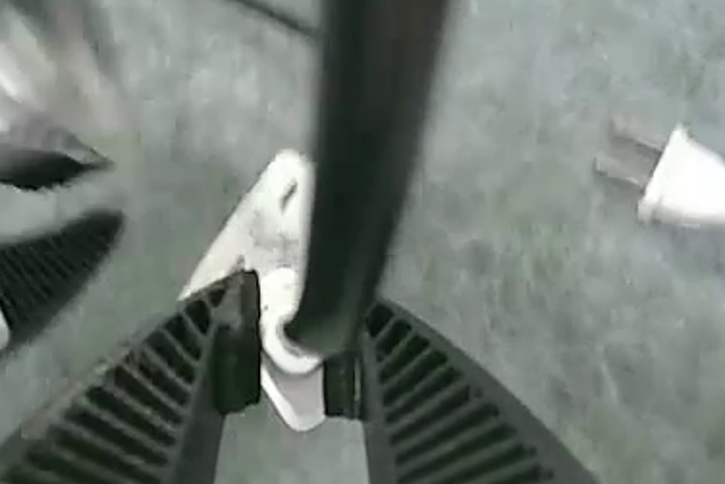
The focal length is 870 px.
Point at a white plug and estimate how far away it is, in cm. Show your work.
Location: (691, 189)
Opposite edges: (677, 225), (724, 161)
Span in pixels = √((724 - 677)² + (225 - 161)²) = 79 px
Physical span ≈ 2.1 cm
Depth = focal length × physical span / span in pixels = 870 × 2.1 / 79 = 23.1 cm
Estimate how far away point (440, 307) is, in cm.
22.5
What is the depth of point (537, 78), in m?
0.245
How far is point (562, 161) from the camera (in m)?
0.238
